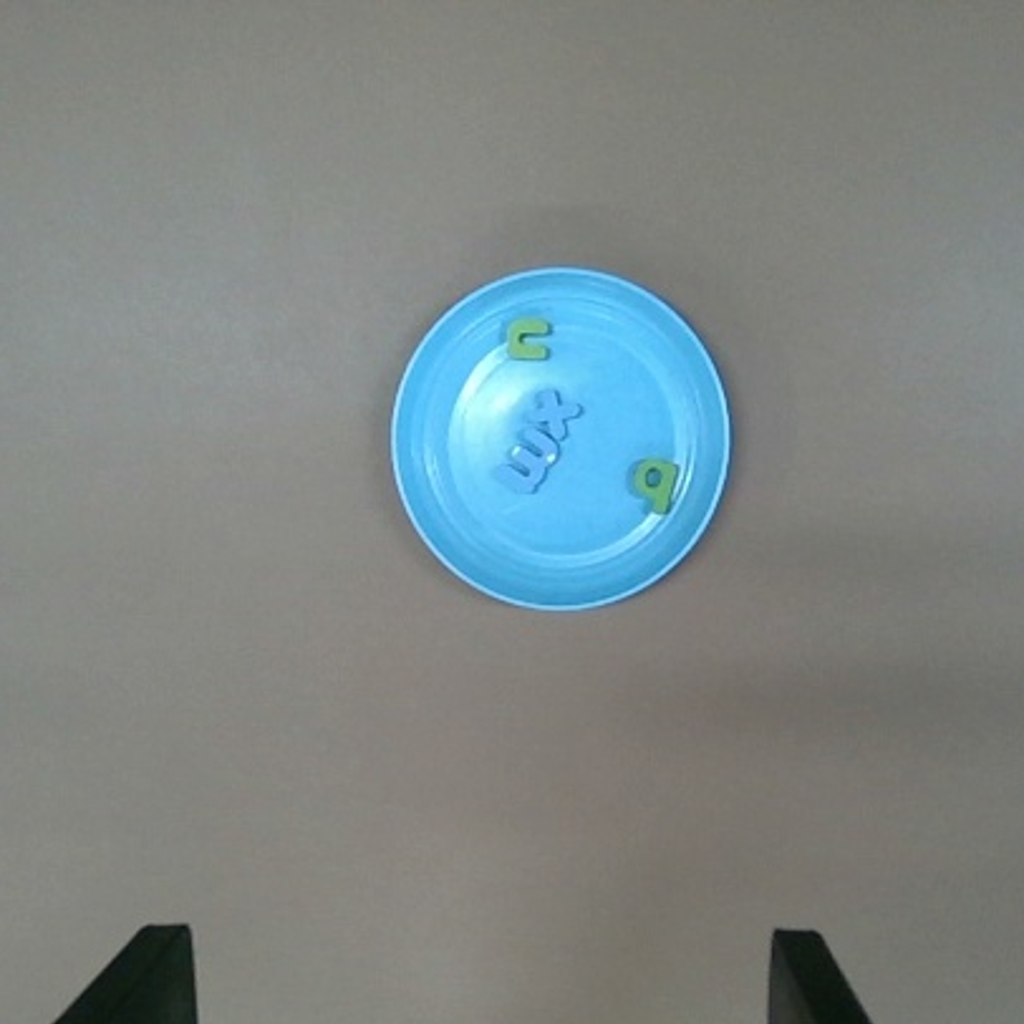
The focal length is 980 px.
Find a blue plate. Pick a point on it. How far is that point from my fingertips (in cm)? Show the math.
Where the fingertips would meet: pixel (481, 985), depth ≈ 16.4 cm
Blue plate: pixel (561, 404), depth ≈ 58.8 cm
Ahead = object depth - fingertip depth = 58.8 - 16.4 = 42.4 cm
Right of the fingertips ≈ 2.1 cm
Down from the fingertips ≈ -18.9 cm
Distance = √(ahead² + right² + down²) = √(42.4² + 2.1² + (-18.9)²) = 46.5 cm
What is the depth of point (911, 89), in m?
0.554
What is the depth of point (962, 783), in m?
0.632
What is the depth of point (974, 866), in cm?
64.2
